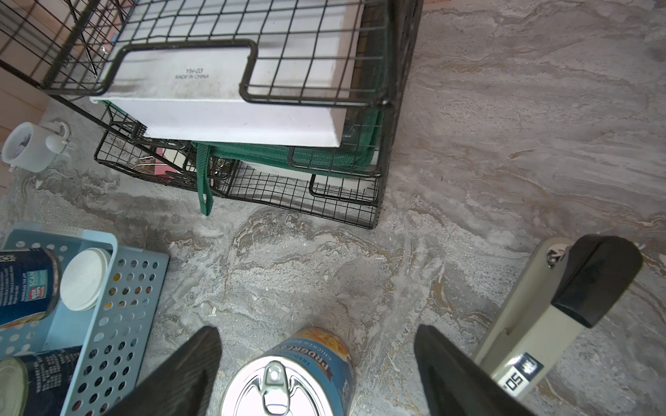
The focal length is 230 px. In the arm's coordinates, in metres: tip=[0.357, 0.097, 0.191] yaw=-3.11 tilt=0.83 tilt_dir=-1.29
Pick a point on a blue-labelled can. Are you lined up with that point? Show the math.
Blue-labelled can: at (299, 380)
Going straight down, the gripper lands at: (362, 309)
Error right in the picture ≈ -0.034 m
Error up in the picture ≈ -0.036 m
Picture right, in the arm's axes = (cos(yaw), sin(yaw)) = (cos(-3.11), sin(-3.11)) = (-1.000, -0.032)
Picture up, in the arm's axes = (-sin(yaw), cos(yaw)) = (0.032, -1.000)
Move = error right * picture right + error up * picture up = -0.034 * (-1.000, -0.032) + (-0.036) * (0.032, -1.000) = (0.033, 0.037) m
Target = tip + move = (0.357, 0.097) + (0.033, 0.037) = (0.390, 0.134) m
Distance to move = sqrt(0.033^2 + 0.037^2) = 0.050 m
Lined up (within 0.02 m)? 0.050 >= 0.02, so no
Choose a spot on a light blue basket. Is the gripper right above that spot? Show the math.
Light blue basket: at (112, 328)
Going straight down, the gripper lands at: (362, 309)
Error right in the picture ≈ -0.282 m
Error up in the picture ≈ -0.022 m
Picture right, in the arm's axes = (cos(yaw), sin(yaw)) = (cos(-3.11), sin(-3.11)) = (-1.000, -0.032)
Picture up, in the arm's axes = (-sin(yaw), cos(yaw)) = (0.032, -1.000)
Move = error right * picture right + error up * picture up = -0.282 * (-1.000, -0.032) + (-0.022) * (0.032, -1.000) = (0.281, 0.031) m
Target = tip + move = (0.357, 0.097) + (0.281, 0.031) = (0.638, 0.128) m
Distance to move = sqrt(0.281^2 + 0.031^2) = 0.283 m
Lined up (within 0.02 m)? 0.283 >= 0.02, so no
